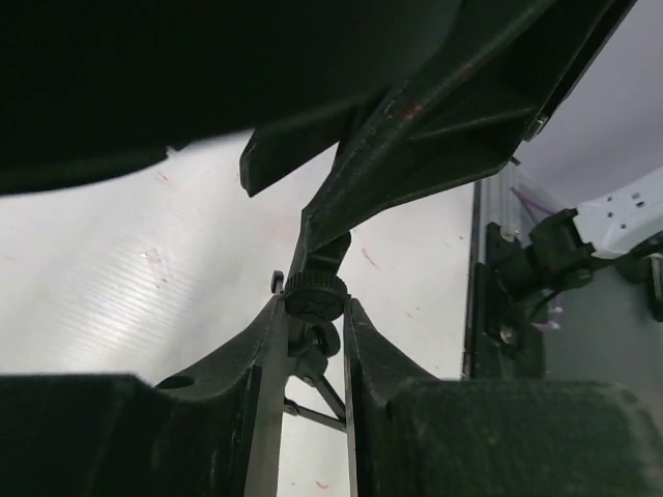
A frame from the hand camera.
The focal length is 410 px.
Operator: Which object, the point at (589, 192) or the point at (426, 286), has more distance to the camera? Reply in plain English.
Robot: Comparing the point at (589, 192) with the point at (426, 286), the object at greater depth is the point at (589, 192).
Operator: Which object, the point at (478, 378) or the point at (169, 314), has more distance to the camera? Reply in plain English.
Robot: Comparing the point at (478, 378) with the point at (169, 314), the object at greater depth is the point at (478, 378).
Operator: Which object, the point at (490, 198) or the point at (147, 283), has more distance to the camera? Reply in plain English.
Robot: Comparing the point at (490, 198) with the point at (147, 283), the object at greater depth is the point at (490, 198).
Operator: Say the depth of the point at (495, 145). Reply in plain English.
Robot: The point at (495, 145) lies at roughly 135 millimeters from the camera.
